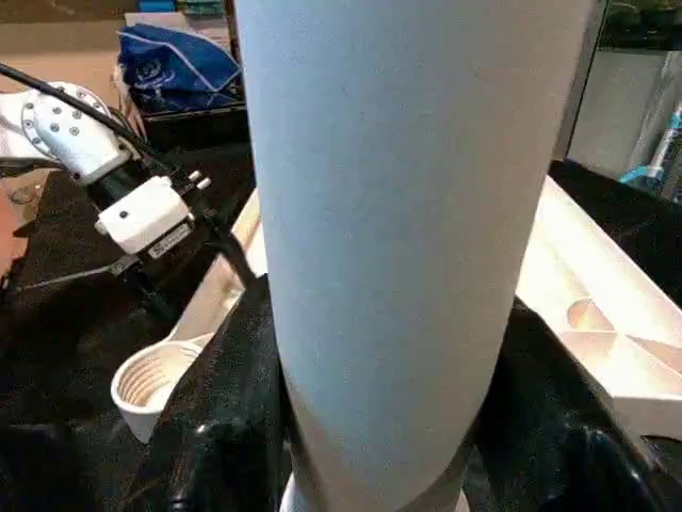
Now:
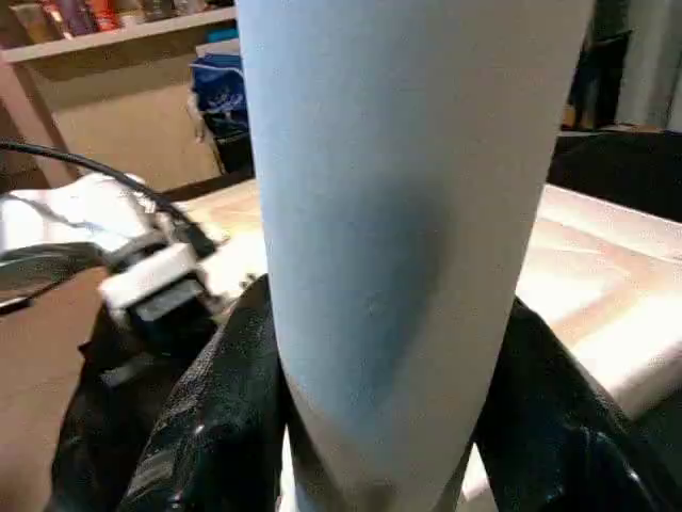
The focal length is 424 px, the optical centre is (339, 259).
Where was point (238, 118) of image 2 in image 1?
[168, 97]
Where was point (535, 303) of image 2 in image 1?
hidden
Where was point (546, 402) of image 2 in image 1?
on the gripper
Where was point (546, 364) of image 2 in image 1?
on the gripper
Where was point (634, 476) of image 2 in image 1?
on the gripper
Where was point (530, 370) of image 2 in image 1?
on the gripper
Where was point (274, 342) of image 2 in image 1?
on the gripper
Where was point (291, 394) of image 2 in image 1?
on the gripper
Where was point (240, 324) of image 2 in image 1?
on the gripper
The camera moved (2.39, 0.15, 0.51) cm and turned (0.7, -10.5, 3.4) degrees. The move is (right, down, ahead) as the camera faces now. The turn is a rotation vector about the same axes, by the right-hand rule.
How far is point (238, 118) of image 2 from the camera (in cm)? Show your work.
Same point in image 1: (168, 97)
Lens distortion: small
Without the rotation = (168, 97) rotated by (-0.7, 10.5, -3.4) degrees = (245, 119)
Shift in x = 245 − 238 = 7 px, too small to triangulate
Depth by eye ≈ 137.6 cm
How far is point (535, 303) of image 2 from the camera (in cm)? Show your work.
Same point in image 1: hidden, so can't triangulate
Depth by eye ≈ 31.5 cm
